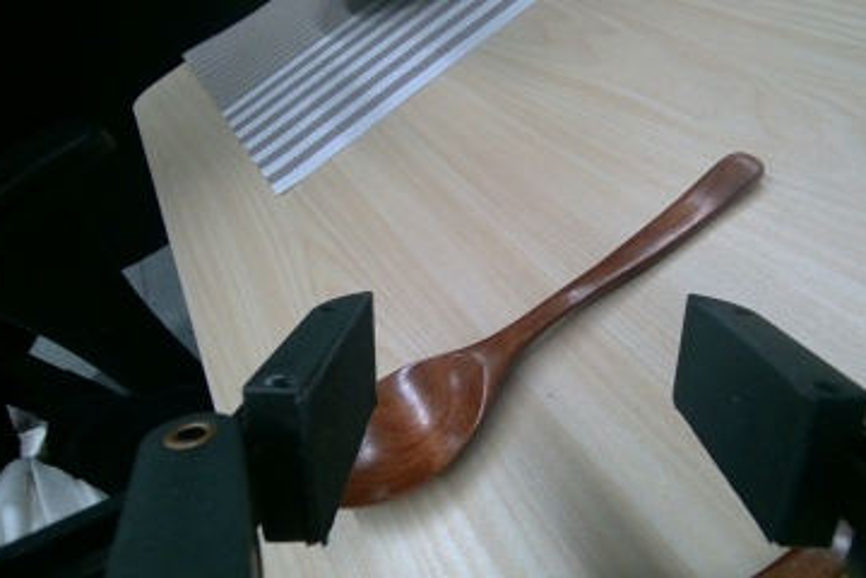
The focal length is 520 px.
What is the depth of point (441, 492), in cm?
16.2
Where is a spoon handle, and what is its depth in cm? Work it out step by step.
Position in the image: (737, 172)
Endpoints: (498, 357), (756, 159)
Apparent size = sqrt((756 - 498)^2 + (357 - 159)^2) = 325 px
Actual size: about 11.2 cm
Distance from the camera = focal length * actual size / apparent size = 520 * 11.2 / 325 = 17.9 cm
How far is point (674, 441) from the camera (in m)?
0.145
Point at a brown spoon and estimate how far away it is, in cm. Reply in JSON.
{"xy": [436, 393], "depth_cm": 17.1}
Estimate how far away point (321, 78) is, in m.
0.361
